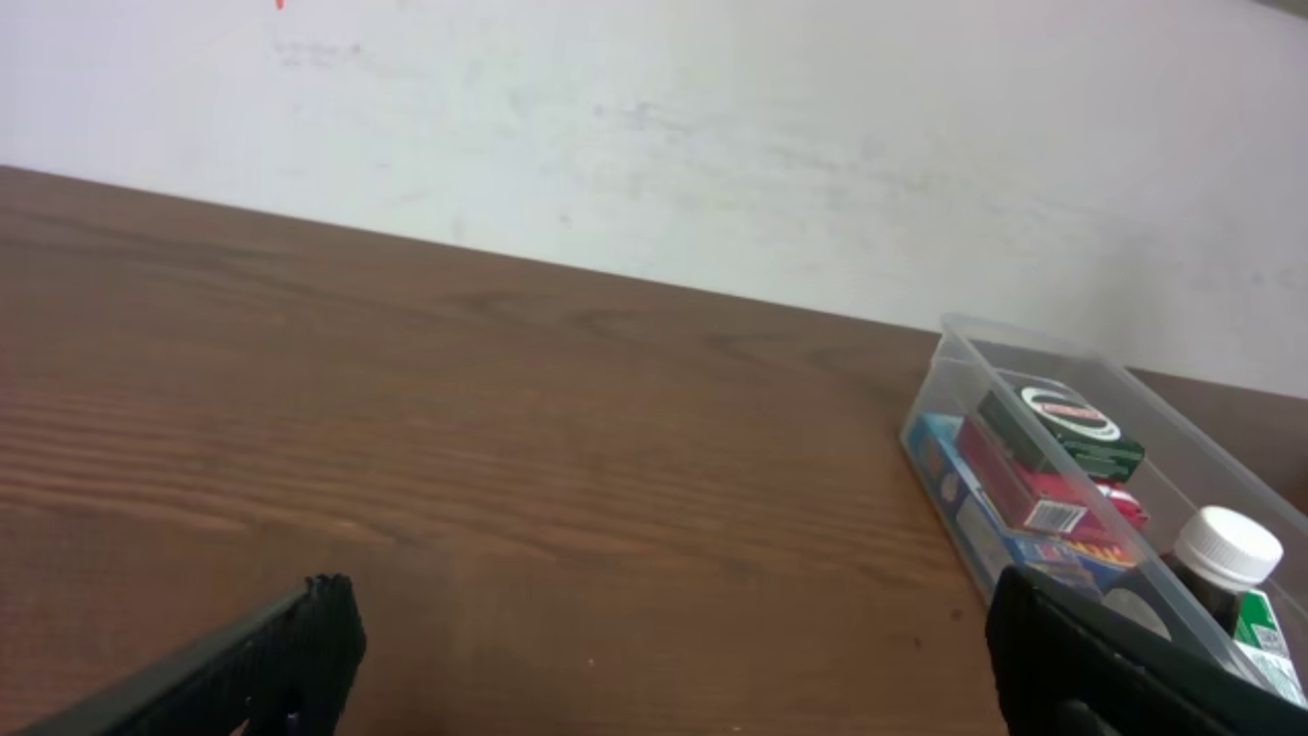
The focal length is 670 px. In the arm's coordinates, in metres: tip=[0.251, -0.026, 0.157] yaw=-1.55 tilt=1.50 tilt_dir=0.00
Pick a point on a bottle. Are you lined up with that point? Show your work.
Bottle: pixel (1223, 559)
Spot straight below the gripper: below the picture
Error right in the picture ≈ 0.255 m
Error up in the picture ≈ 0.126 m
Picture right, in the arm's axes = (cos(yaw), sin(yaw)) = (cos(-1.55), sin(-1.55)) = (0.021, -1.000)
Picture up, in the arm's axes = (-sin(yaw), cos(yaw)) = (1.000, 0.021)
Move = error right * picture right + error up * picture up = 0.255 * (0.021, -1.000) + 0.126 * (1.000, 0.021) = (0.131, -0.252) m
New position = tip + move = (0.251, -0.026) + (0.131, -0.252) = (0.382, -0.278) m
Length of the move = sqrt(0.131^2 + (-0.252)^2) = 0.284 m
Lined up (within 0.02 m)? 0.284 >= 0.02, so no
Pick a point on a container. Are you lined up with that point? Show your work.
Container: pixel (1165, 487)
Spot straight below the gripper: below the picture
Error right in the picture ≈ 0.342 m
Error up in the picture ≈ 0.239 m
Picture right, in the arm's axes = (cos(yaw), sin(yaw)) = (cos(-1.55), sin(-1.55)) = (0.021, -1.000)
Picture up, in the arm's axes = (-sin(yaw), cos(yaw)) = (1.000, 0.021)
Move = error right * picture right + error up * picture up = 0.342 * (0.021, -1.000) + 0.239 * (1.000, 0.021) = (0.246, -0.337) m
New position = tip + move = (0.251, -0.026) + (0.246, -0.337) = (0.497, -0.363) m
Length of the move = sqrt(0.246^2 + (-0.337)^2) = 0.417 m
Lined up (within 0.02 m)? 0.417 >= 0.02, so no
